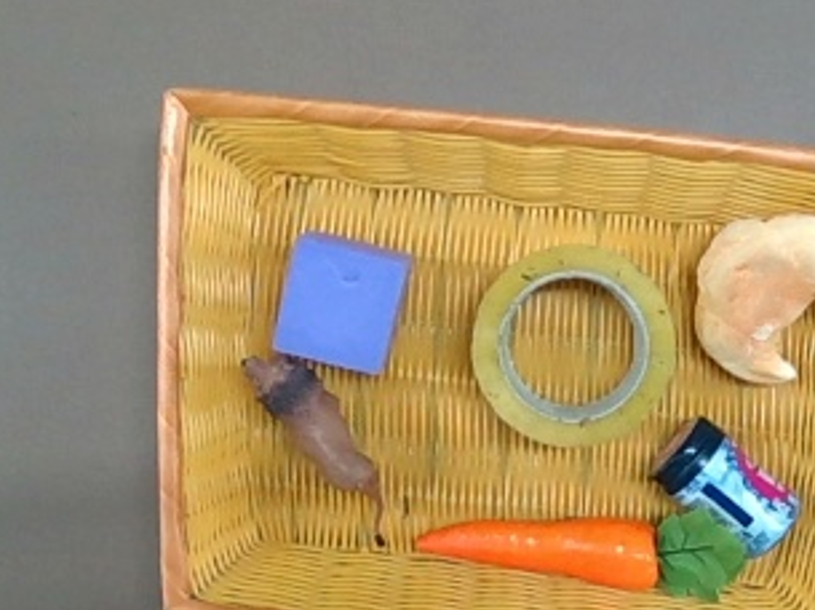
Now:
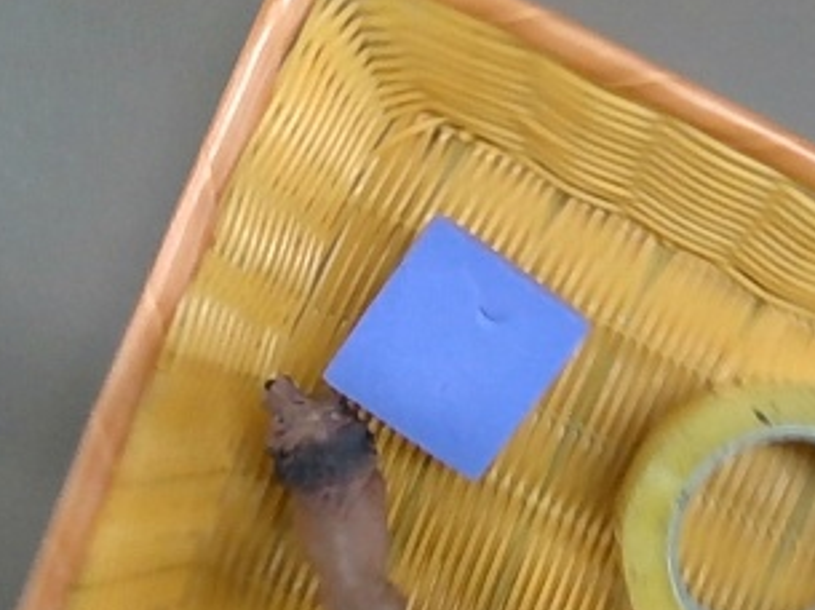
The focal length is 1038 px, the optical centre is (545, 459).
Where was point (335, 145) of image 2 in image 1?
[231, 215]
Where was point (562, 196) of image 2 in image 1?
[375, 191]
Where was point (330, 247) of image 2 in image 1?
[252, 274]
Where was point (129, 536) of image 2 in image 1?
[203, 479]
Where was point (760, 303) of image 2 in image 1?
[518, 208]
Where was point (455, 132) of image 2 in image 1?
[297, 178]
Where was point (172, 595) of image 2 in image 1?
[242, 510]
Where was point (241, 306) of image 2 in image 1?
[214, 326]
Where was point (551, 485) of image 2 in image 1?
[438, 364]
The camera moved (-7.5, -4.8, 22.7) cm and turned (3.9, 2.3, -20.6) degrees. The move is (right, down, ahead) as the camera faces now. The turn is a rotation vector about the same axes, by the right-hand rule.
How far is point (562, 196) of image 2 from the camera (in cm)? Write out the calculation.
Match in image 1: (375, 191)
Lens distortion: small
Without the rotation = (375, 191) rotated by (-3.9, -2.3, 20.6) degrees = (428, 213)
Parallax in x = 428 - 562 = -134 px
Pixels from centre = 428 - 545 = -117 px
Depth = (focal length * move right - pixels from centre * move ahead) / parallax = (1038 * (-7.5) - (-117) * 22.7) / (-134) = (-7785 - (-2655.9)) / (-134) = -5129.1 / (-134) = 38.3 cm
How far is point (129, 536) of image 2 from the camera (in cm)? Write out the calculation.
Match in image 1: (203, 479)
Lens distortion: small
Without the rotation = (203, 479) rotated by (-3.9, -2.3, 20.6) degrees = (160, 418)
Parallax in y = 418 - 536 = -118 px
Pixels from centre = 418 - 459 = -41 px
Depth = (focal length * move down - pixels from centre * move ahead) / parallax = (1038 * (-4.8) - (-41) * 22.7) / (-118) = (-4982.4 - (-930.7)) / (-118) = -4051.7 / (-118) = 34.3 cm
